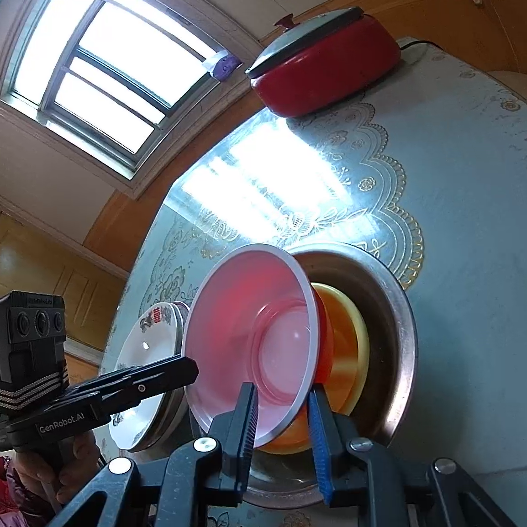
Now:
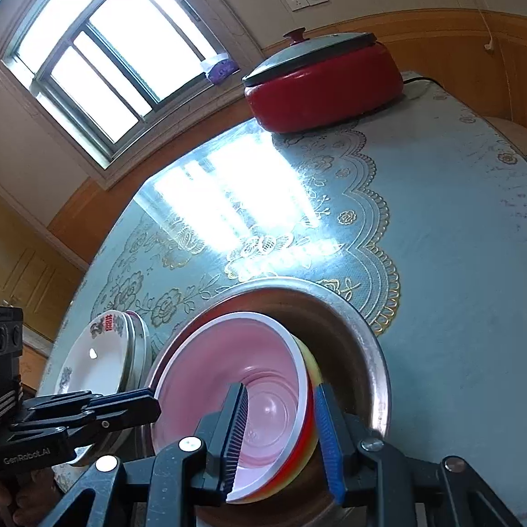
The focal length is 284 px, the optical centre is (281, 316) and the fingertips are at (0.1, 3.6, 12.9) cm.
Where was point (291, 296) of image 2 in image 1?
[319, 259]
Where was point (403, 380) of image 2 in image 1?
[434, 327]
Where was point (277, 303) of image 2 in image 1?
[309, 267]
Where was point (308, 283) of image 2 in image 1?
[335, 244]
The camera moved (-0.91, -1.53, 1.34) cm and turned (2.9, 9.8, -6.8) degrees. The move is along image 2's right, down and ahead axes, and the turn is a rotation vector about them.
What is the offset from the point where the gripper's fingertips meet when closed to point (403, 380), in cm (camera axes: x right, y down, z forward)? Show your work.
In image 1: (434, 327)
Lens distortion: too large to triangulate
Depth by eye ≈ 16.7 cm
Right of the camera ≈ 7.9 cm
Down from the camera ≈ 4.1 cm
From the fingertips = (right, down, depth) - fingertips = (7.9, 4.1, 16.7) - (0.1, 3.6, 12.9) = (7.8, 0.5, 3.8) cm
Would the fingertips close on that exact spot? no
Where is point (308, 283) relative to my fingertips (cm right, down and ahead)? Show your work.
In image 1: (335, 244)
Lens distortion: too large to triangulate
Depth by eye ≈ 16.9 cm
Right of the camera = (x - centre x) · depth / focal length = (308 - 281) · 16.9 / 284 = 1.6 cm
Down from the camera = (y - centre y) · depth / focal length = (283 - 316) · 16.9 / 284 = -2.0 cm
From the fingertips = (right, down, depth) - fingertips = (1.6, -2.0, 16.9) - (0.1, 3.6, 12.9) = (1.5, -5.6, 4.0) cm
Would the fingertips close on that exact spot? no
